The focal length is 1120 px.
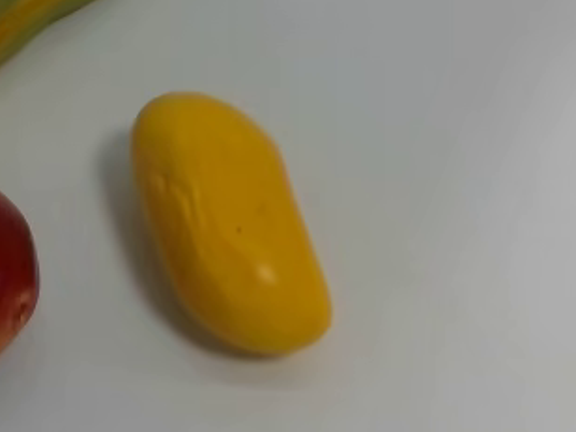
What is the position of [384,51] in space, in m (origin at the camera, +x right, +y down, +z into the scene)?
(0.048, -0.082, 0.568)

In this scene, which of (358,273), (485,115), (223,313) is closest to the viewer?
(223,313)

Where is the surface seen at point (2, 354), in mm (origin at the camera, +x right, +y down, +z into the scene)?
(-110, 54, 432)

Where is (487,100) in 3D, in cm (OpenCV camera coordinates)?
(9.5, -5.6, 55.7)

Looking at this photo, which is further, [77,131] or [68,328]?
[77,131]

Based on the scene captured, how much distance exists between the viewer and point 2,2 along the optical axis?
0.495 m

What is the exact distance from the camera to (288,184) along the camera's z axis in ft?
1.501

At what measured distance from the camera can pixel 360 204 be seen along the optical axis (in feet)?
1.657

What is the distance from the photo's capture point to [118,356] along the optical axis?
0.440 metres

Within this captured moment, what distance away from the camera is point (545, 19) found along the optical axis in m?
0.600

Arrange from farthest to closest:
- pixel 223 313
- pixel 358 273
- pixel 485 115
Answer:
pixel 485 115 → pixel 358 273 → pixel 223 313

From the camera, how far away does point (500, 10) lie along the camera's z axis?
0.599 meters

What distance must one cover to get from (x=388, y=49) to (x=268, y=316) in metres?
0.199

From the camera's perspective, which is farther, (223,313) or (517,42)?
(517,42)

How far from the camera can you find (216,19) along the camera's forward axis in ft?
1.853

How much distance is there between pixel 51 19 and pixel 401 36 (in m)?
0.176

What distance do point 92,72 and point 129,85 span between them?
20 millimetres

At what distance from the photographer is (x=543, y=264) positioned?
1.641 feet

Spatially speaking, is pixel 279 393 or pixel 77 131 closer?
pixel 279 393

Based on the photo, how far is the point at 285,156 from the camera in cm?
51.6

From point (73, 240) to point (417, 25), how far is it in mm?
222
